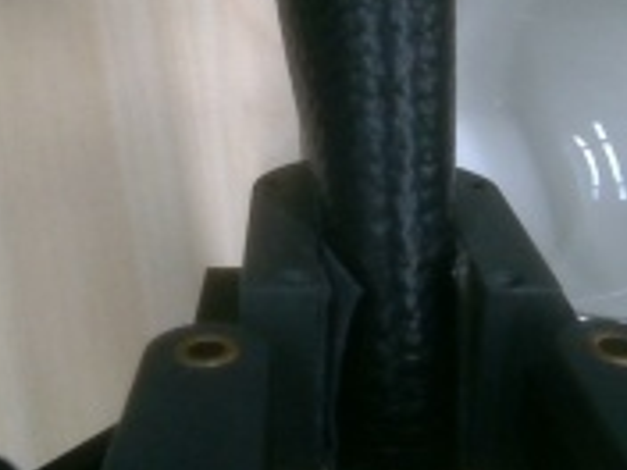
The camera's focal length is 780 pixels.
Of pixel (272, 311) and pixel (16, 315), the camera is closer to pixel (272, 311).
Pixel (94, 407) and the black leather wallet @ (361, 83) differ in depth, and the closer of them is the black leather wallet @ (361, 83).
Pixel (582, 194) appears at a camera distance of 27.3 cm.
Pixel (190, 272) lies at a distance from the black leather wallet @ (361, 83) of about 20.5 cm.
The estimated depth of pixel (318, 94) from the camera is 9.0 cm.
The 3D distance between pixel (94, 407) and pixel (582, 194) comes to 18.4 cm.
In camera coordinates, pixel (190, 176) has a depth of 29.3 cm.
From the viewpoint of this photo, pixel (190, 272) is 28.4 cm away.
